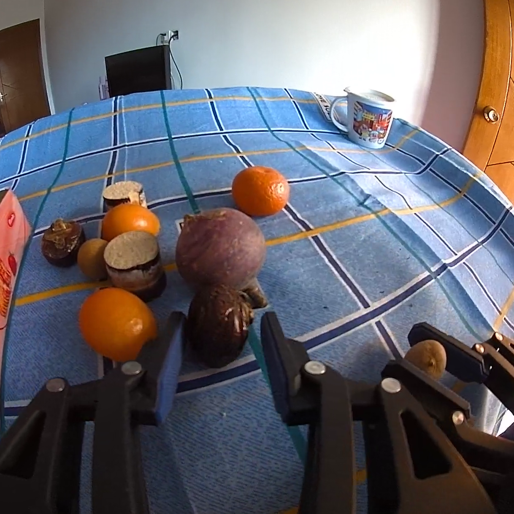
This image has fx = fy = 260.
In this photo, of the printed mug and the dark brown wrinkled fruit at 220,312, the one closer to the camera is the dark brown wrinkled fruit.
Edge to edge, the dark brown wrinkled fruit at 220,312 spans 2.7 centimeters.
